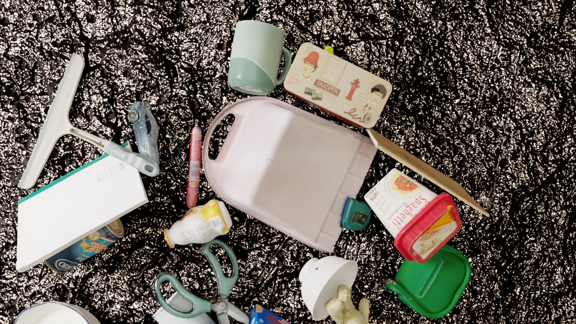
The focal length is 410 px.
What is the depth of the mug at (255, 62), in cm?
70.4
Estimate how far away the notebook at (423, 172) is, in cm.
69.2
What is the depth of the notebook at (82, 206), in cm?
65.7
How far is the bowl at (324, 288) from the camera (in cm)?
70.9
